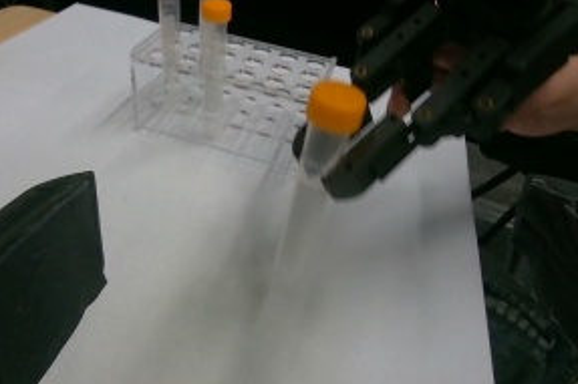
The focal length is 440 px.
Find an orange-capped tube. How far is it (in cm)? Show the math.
Position in the image: (329, 131)
Endpoints: (319, 176), (342, 82)
Apparent size = √((342 − 319)² + (176 − 82)²) = 97 px
Actual size ≈ 3.9 cm
Distance = focal length × actual size ÷ apparent size = 440 × 3.9 ÷ 97 = 17.7 cm
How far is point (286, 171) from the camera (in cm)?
36.5
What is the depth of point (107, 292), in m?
0.258
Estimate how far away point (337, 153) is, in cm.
17.2
